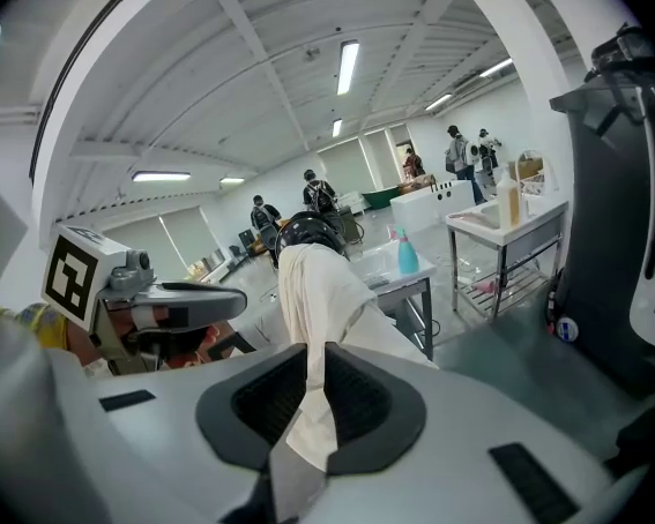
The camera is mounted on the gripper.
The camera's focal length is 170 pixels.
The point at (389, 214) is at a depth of 446 cm.
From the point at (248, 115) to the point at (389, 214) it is 387 cm.
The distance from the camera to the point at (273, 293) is 285 cm.
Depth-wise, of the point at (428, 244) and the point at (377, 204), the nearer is the point at (428, 244).
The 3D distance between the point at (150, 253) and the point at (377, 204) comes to 626 cm.
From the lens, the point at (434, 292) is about 155 cm away.
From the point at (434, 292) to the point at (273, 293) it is 236 cm.
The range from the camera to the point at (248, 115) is 216 cm.
